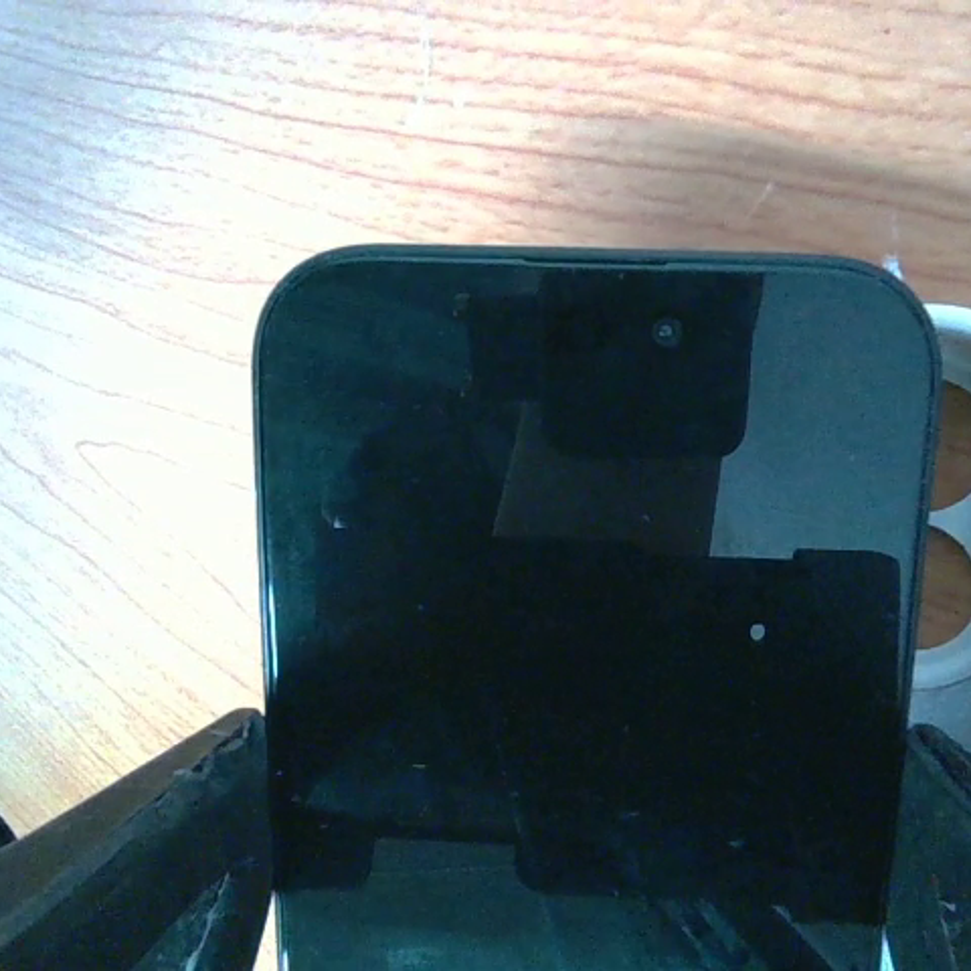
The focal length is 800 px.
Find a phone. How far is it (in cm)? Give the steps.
Pixel: (595, 504)
Edge pixels: (263, 608), (915, 608)
Apparent size = 915 − 263 = 652 px
Real size ≈ 7.0 cm
Depth = focal length × real size ÷ apparent size = 800 × 7.0 ÷ 652 = 8.6 cm
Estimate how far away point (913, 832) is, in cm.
8.5
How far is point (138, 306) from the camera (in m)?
0.181
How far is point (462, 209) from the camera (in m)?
0.132
